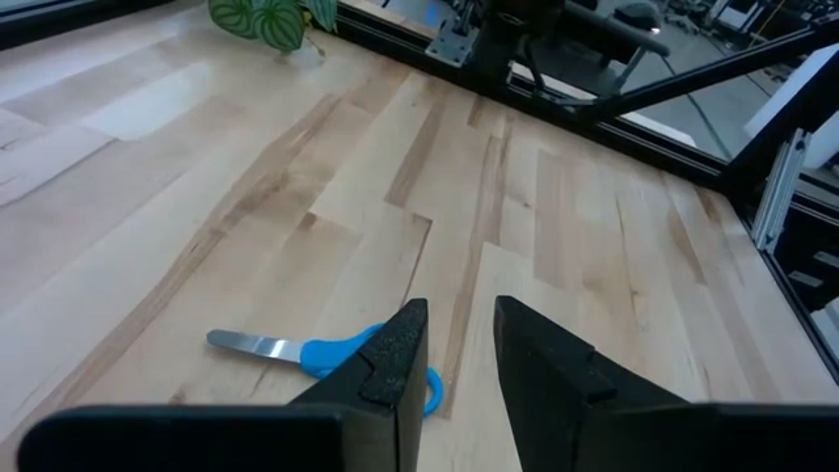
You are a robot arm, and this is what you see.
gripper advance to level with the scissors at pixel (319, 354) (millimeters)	93
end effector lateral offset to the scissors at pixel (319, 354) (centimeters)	6.5 left
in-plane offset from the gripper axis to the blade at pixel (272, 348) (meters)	0.090 left and 0.073 down
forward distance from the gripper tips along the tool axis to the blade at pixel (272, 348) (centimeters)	9.2
